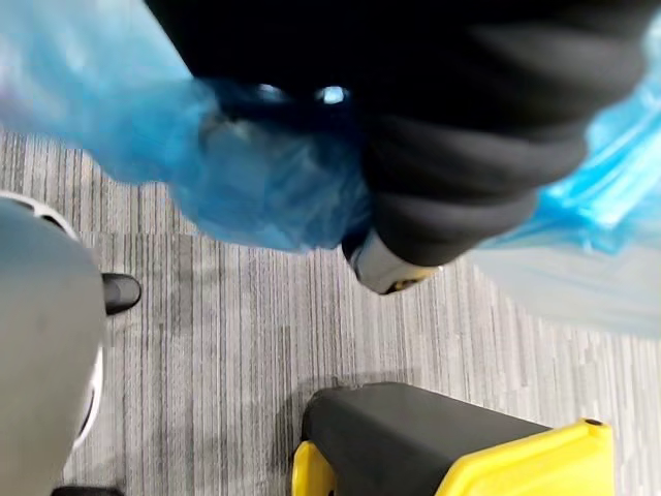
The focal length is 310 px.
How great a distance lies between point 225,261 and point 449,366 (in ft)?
2.136

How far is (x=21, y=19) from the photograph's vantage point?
8.1 centimetres

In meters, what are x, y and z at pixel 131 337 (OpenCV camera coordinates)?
(-0.337, 0.132, 0.505)

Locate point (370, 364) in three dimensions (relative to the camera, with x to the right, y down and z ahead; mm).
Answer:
(72, 251, 723)

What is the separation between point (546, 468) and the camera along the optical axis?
31.1cm

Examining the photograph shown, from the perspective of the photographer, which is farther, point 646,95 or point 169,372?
point 169,372

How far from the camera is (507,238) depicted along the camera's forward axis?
0.087 meters

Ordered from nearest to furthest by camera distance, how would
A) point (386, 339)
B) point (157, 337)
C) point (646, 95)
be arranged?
point (646, 95) < point (157, 337) < point (386, 339)

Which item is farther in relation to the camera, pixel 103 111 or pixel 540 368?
pixel 540 368

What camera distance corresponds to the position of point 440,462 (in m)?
0.326

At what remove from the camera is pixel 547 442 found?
0.347 meters

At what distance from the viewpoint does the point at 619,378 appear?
1.385 m

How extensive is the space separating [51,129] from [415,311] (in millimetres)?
790

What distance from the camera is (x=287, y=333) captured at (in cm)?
63.4

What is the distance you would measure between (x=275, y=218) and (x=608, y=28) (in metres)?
0.077

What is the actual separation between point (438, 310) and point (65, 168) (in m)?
0.837

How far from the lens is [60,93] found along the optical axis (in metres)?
0.091

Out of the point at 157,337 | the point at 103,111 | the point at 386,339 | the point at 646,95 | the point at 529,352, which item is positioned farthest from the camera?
the point at 529,352

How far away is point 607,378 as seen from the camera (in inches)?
52.39

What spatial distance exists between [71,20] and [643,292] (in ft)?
0.633

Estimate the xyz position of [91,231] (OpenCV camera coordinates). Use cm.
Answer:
(-38.8, -3.8, 48.8)

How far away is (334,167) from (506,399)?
1.131 m
